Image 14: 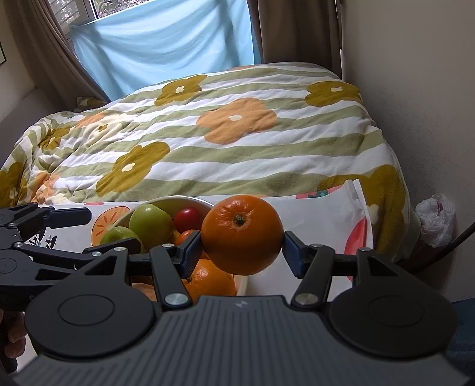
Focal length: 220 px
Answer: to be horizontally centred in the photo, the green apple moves right.
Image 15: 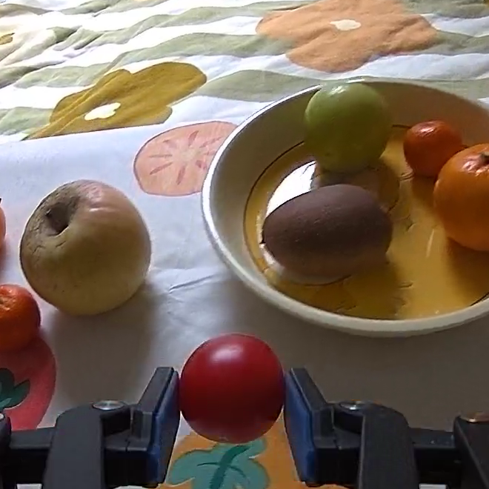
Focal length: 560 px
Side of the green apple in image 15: right.
